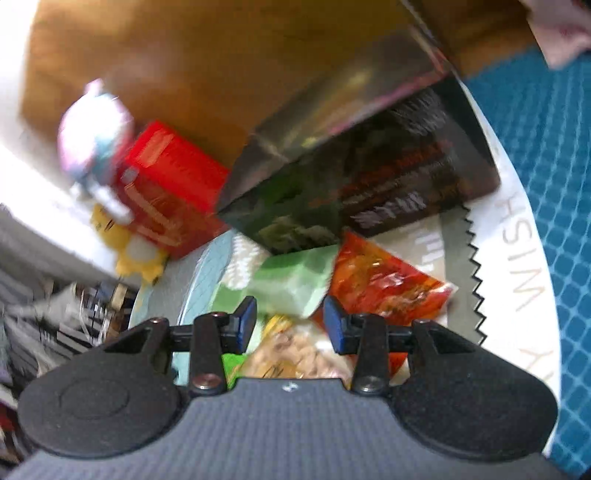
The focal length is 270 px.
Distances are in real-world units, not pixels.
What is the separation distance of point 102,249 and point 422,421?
93.9cm

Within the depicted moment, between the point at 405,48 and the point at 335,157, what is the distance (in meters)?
0.09

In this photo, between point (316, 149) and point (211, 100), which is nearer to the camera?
point (316, 149)

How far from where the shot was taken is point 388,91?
11.9 cm

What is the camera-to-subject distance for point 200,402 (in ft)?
0.16

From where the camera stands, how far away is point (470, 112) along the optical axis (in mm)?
109

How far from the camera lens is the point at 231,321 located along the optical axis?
99mm

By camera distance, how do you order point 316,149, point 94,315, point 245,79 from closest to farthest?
1. point 316,149
2. point 245,79
3. point 94,315

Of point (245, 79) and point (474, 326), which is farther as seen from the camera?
point (245, 79)

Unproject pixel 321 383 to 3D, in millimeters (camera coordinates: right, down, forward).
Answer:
(7, 34, 57)

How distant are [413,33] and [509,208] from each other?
0.14m

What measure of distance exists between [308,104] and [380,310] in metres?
0.17

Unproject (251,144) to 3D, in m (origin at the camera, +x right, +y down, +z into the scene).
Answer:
(-0.037, -0.090, 0.262)

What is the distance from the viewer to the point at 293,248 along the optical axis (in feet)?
0.76

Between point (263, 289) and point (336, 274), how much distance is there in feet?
0.19

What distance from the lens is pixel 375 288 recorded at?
155 mm

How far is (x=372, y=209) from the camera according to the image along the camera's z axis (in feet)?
0.58

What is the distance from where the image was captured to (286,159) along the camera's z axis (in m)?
0.17

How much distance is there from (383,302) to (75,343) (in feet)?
3.19

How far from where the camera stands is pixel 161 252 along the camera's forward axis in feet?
1.88

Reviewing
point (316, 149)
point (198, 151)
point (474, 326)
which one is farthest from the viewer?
point (198, 151)

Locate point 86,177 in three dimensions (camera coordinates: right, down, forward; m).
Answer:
(-0.291, -0.083, 0.313)

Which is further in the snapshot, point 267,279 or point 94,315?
point 94,315
